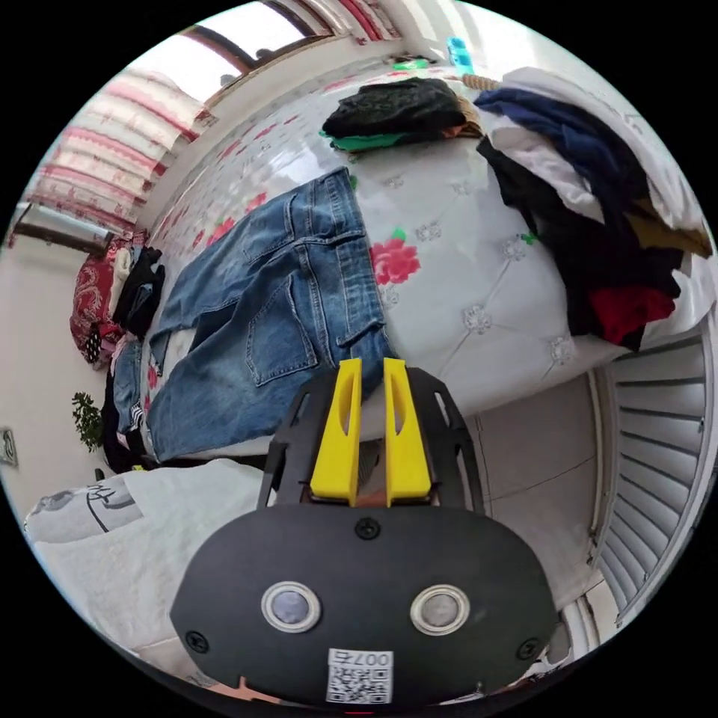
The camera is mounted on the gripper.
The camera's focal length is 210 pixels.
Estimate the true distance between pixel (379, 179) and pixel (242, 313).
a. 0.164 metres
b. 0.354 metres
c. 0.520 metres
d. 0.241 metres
b
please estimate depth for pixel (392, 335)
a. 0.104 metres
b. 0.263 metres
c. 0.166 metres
b
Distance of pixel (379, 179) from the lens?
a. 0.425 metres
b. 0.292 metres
b
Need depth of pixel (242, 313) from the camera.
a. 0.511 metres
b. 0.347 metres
b
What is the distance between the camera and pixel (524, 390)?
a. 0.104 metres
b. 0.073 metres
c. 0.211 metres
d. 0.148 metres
c
